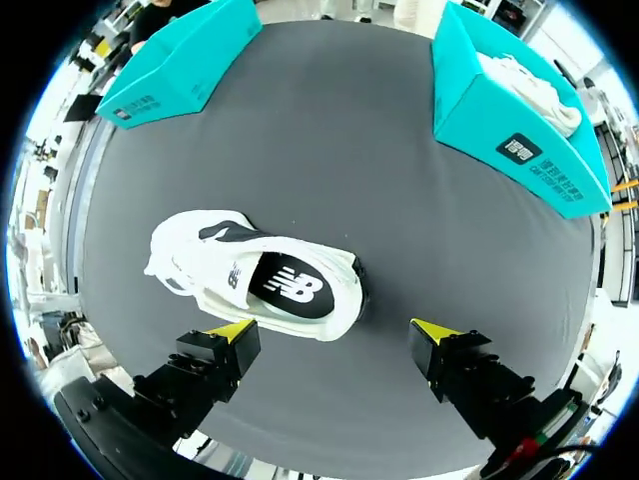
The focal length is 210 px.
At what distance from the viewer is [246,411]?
0.246 m

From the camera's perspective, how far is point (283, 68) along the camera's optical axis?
0.263 meters

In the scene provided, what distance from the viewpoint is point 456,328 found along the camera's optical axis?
23.7 cm

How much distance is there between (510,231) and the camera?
237 millimetres

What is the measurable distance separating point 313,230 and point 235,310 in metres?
0.128

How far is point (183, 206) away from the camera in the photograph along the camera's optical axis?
0.858ft

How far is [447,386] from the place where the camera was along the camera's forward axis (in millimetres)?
60

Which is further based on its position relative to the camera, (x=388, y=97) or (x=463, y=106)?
(x=388, y=97)

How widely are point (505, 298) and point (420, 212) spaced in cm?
19.5

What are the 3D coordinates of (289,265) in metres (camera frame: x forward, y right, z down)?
(0.211, -0.047, 0.020)

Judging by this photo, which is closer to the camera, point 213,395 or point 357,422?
point 213,395

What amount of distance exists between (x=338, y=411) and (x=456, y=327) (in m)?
0.208

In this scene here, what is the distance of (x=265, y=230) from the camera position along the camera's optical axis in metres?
0.253

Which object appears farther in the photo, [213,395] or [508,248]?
[508,248]

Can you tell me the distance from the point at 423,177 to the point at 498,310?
0.227m

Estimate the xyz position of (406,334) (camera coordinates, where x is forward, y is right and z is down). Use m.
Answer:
(0.240, 0.091, 0.112)

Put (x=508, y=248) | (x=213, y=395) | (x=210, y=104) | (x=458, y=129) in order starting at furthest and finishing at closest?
(x=210, y=104), (x=508, y=248), (x=458, y=129), (x=213, y=395)

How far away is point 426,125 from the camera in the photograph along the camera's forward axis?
0.247 meters

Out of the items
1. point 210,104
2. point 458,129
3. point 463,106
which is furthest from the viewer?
point 210,104

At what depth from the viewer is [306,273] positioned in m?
0.209

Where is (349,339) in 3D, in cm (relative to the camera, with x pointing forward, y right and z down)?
(24.3, 1.8, 11.6)

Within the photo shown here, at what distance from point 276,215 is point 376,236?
126mm

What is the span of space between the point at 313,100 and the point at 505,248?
362 millimetres
